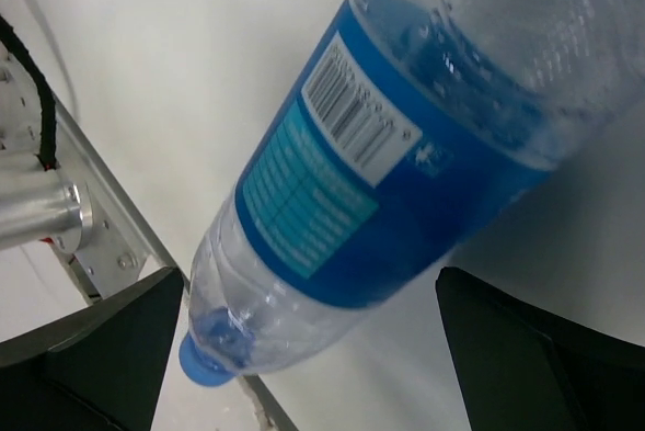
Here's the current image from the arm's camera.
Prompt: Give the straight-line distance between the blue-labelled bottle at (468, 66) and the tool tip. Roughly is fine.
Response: 89 millimeters

